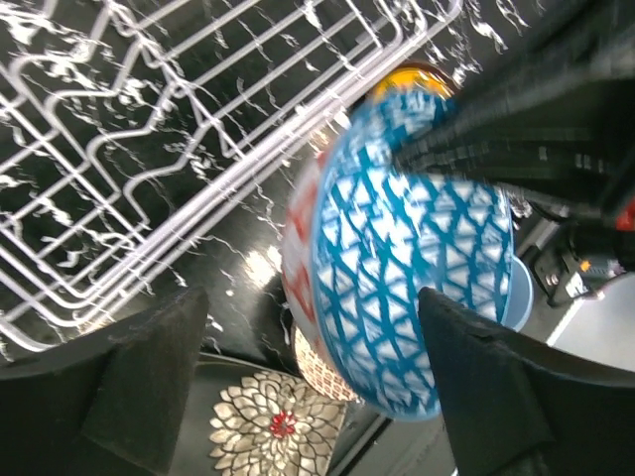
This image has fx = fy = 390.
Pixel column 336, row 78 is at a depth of 40 centimeters.
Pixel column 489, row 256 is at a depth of 18 centimeters.
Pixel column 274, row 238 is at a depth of 38 centimeters.
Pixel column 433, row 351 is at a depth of 13 centimeters.
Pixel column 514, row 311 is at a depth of 38 centimeters.
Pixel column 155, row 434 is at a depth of 10 centimeters.
